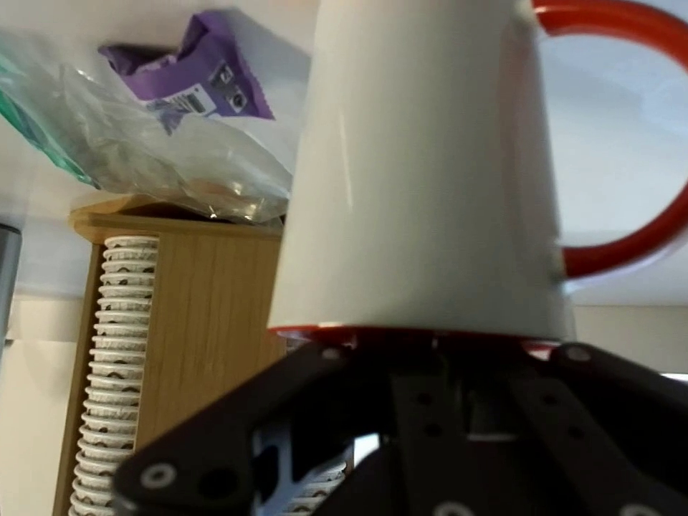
Say how much deeper point (99, 328) sits than point (45, 56).
Answer:
Roughly 16.6 centimeters farther from the camera.
What's farther from the viewpoint: point (180, 377) or point (469, 104)?
Answer:
It's point (180, 377).
How far off is point (532, 408) from whoever took this picture?
Answer:
Depth: 9.5 centimeters.
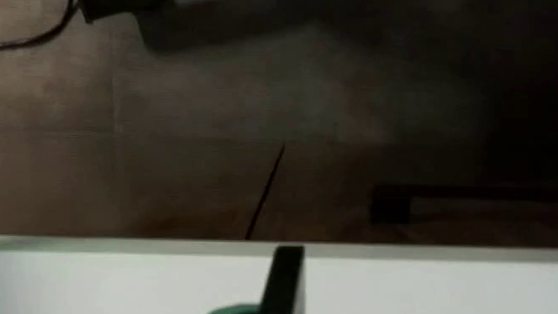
Say how much deeper point (338, 232) sits than point (438, 275).
Answer:
Roughly 9.1 centimeters farther from the camera.
What's farther from the viewpoint: point (360, 101) or point (371, 250)?
Answer:
It's point (360, 101).
How far off is point (386, 121) from whoever took this picture?
Answer:
Depth: 136.0 centimeters.
